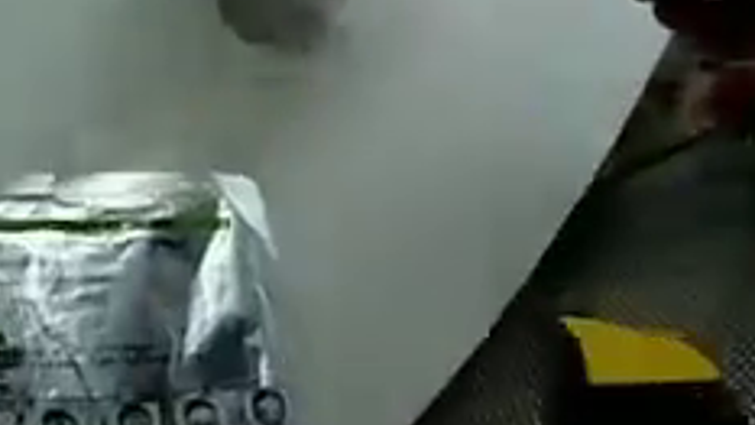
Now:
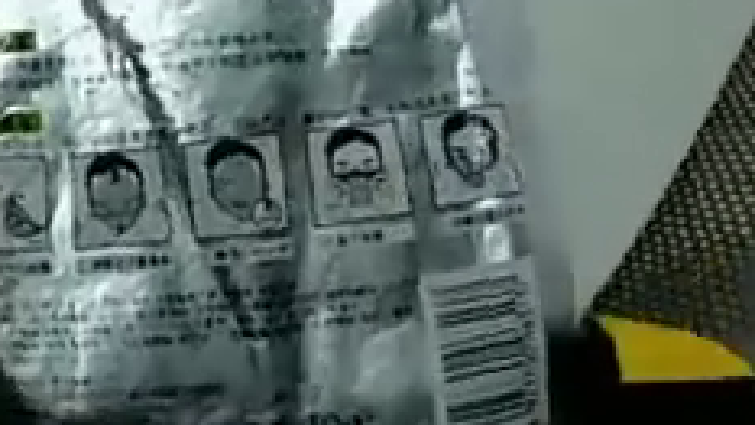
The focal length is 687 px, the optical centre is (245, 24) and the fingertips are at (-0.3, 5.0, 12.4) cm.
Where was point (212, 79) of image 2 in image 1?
[118, 370]
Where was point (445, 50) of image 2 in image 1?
[252, 355]
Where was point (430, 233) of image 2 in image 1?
out of view
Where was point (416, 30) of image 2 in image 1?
[235, 343]
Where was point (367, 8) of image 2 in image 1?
[207, 330]
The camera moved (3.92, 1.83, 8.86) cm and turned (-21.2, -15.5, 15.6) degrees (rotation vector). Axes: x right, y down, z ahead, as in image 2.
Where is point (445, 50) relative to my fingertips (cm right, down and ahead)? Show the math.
Match in image 1: (252, 355)
Lens distortion: too large to triangulate
Estimated depth: about 13.1 cm
Right of the camera = (x - centre x) * depth / focal length = (445 - 245) * 13.1 / 687 = 3.8 cm
Down from the camera = (y - centre y) * depth / focal length = (50 - 24) * 13.1 / 687 = 0.5 cm
From the fingertips = (right, down, depth) - fingertips = (3.8, 0.5, 13.1) - (-0.3, 5.0, 12.4) = (4.1, -4.5, 0.7) cm
Between the fingers? no
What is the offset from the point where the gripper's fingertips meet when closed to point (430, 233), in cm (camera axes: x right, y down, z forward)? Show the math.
Match in image 1: out of view, so can't triangulate
Estimated depth: about 11.8 cm
Right of the camera: about 3.4 cm
Down from the camera: about 3.8 cm
From the fingertips = (right, down, depth) - fingertips = (3.4, 3.8, 11.8) - (-0.3, 5.0, 12.4) = (3.7, -1.2, -0.6) cm
Between the fingers? maybe
